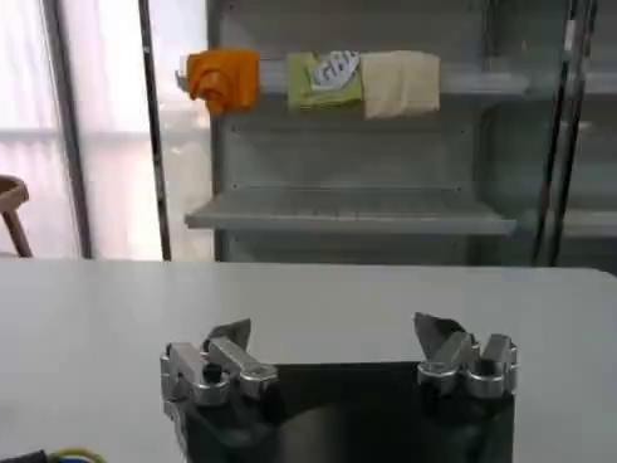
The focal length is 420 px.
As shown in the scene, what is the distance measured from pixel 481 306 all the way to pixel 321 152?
1.065m

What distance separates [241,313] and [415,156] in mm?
1127

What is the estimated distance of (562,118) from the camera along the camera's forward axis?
92.4cm

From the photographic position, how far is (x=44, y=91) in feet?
5.810

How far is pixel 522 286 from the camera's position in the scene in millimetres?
522

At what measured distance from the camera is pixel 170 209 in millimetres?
1078

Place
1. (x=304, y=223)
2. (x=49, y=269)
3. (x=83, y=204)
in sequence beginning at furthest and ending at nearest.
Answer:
(x=83, y=204) → (x=304, y=223) → (x=49, y=269)

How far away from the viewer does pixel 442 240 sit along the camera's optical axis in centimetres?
145.7

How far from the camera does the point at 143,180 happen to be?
1786 mm

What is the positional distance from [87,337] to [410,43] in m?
1.338

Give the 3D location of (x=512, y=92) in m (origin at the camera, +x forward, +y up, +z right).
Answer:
(1.036, 0.351, 0.517)

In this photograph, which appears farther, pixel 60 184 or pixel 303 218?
pixel 60 184

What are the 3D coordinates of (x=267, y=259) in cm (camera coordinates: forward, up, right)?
(154.7, -10.5, -15.2)

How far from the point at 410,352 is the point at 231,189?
3.901 feet

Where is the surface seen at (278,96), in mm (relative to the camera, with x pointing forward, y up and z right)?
(1096, 351, -78)

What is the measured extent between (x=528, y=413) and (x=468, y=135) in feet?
4.106

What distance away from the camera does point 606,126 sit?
1323 mm

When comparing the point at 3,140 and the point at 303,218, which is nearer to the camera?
the point at 303,218

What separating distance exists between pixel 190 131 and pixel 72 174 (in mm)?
884

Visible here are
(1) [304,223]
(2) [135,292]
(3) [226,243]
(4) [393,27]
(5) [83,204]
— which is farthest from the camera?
(5) [83,204]

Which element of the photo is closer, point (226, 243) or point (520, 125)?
point (520, 125)

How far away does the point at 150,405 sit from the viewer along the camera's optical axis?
1.018 feet

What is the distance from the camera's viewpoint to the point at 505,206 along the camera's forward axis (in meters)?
1.222
